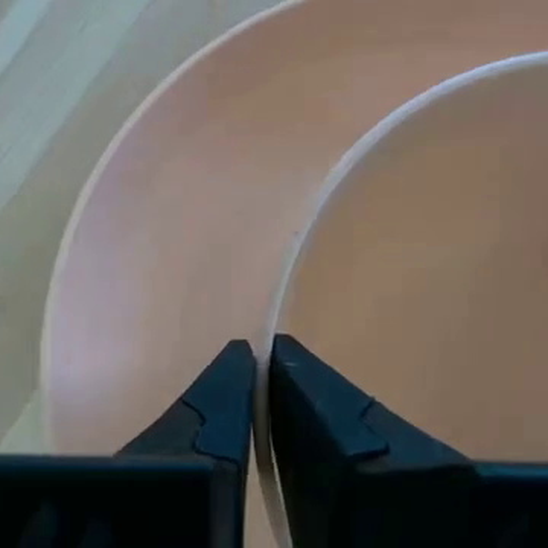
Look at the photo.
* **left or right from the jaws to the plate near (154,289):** Left.
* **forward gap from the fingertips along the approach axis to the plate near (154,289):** 0.062 m.
